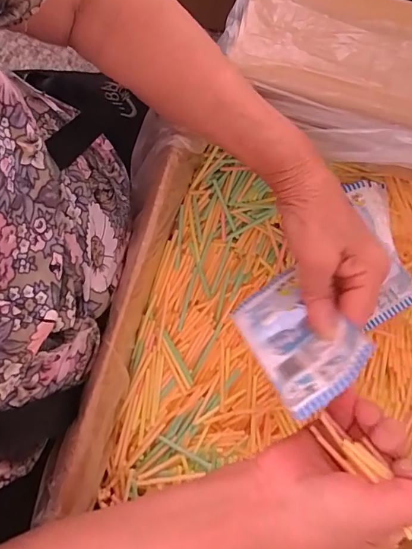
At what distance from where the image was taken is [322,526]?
28.3 centimetres

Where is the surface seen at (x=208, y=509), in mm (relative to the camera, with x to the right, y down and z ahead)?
(1, 135, 294)

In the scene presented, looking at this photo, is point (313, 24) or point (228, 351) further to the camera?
point (228, 351)

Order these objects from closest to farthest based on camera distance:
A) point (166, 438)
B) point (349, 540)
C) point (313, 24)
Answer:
point (349, 540), point (313, 24), point (166, 438)

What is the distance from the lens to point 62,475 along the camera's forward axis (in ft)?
1.11

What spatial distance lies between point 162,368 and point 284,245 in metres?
0.16

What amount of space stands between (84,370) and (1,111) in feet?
0.67

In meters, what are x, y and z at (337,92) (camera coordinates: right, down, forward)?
(0.103, -0.144, 0.309)

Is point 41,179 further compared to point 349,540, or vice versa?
point 349,540

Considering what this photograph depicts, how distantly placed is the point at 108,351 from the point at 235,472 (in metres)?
0.12

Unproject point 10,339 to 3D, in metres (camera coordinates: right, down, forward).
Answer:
(-0.113, 0.033, 0.254)

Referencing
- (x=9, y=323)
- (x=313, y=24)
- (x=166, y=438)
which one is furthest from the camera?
(x=166, y=438)

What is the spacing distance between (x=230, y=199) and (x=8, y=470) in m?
0.30

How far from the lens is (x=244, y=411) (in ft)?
1.41

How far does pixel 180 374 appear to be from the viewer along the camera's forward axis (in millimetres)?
419

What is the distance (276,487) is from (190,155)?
24.0 cm

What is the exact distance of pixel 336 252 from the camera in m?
0.28

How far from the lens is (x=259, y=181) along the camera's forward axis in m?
0.41

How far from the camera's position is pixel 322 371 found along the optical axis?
295mm

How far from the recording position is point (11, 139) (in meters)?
0.22

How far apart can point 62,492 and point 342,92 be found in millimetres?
358

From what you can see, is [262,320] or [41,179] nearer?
[41,179]

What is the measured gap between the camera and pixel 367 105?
0.31m
